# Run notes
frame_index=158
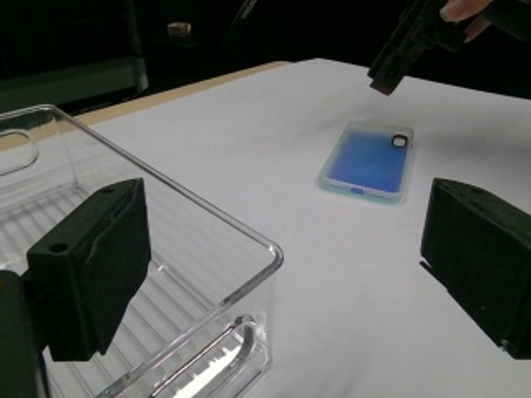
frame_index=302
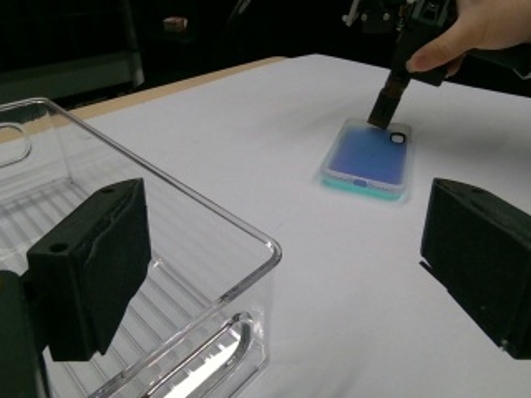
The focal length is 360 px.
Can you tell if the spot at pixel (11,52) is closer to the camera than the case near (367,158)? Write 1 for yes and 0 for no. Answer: 0
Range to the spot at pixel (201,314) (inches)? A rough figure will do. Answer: It's roughly 5 in from the lens.
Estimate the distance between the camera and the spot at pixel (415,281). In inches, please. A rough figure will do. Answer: Depth: 9 in.
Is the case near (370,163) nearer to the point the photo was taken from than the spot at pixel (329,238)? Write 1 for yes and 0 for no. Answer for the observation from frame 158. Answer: 0
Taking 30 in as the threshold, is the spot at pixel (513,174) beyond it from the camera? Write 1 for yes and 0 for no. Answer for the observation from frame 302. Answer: 0
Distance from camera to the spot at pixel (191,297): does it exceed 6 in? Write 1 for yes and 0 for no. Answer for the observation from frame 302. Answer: 1
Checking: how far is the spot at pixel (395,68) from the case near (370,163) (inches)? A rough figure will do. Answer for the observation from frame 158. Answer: 4 in or so.
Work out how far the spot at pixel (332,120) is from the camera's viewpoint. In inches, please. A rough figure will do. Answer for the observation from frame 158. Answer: Around 18 in.
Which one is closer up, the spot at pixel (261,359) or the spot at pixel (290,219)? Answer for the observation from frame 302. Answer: I'd say the spot at pixel (261,359).
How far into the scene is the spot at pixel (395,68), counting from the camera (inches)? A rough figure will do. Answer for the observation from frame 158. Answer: Looks like 14 in.
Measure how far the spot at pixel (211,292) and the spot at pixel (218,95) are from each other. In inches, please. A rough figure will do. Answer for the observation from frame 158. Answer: Roughly 15 in in a straight line.
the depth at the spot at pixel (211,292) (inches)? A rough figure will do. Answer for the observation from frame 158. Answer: The camera is 9 in from the spot at pixel (211,292).
